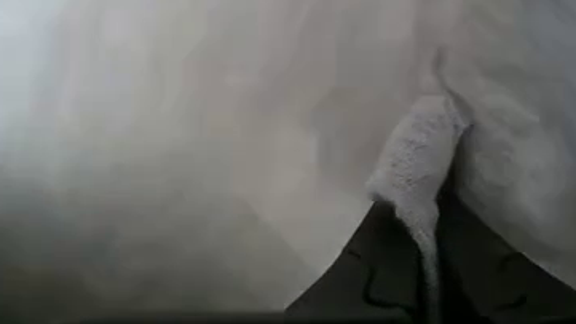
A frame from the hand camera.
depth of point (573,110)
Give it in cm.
Roughly 9.8 centimeters
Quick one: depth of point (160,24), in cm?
Roughly 10.8 centimeters
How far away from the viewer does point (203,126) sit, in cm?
Roughly 11.5 centimeters
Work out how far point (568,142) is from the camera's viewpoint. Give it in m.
Roughly 0.099 meters
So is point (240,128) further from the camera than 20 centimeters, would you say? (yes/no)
No
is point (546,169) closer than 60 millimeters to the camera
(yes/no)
No
